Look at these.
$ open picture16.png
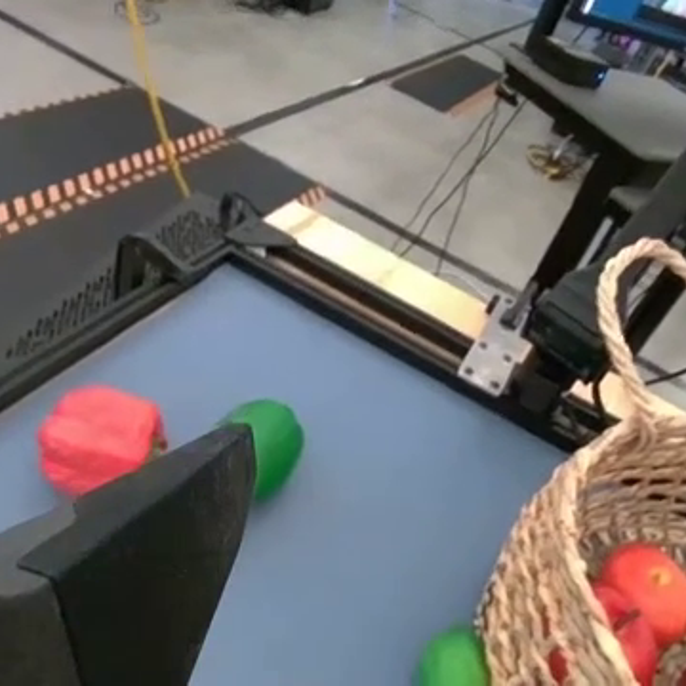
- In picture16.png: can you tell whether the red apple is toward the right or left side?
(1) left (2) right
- (2) right
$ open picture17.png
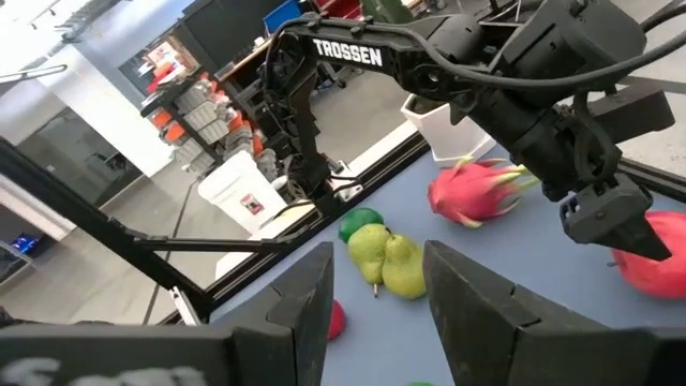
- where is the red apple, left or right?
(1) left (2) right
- (2) right
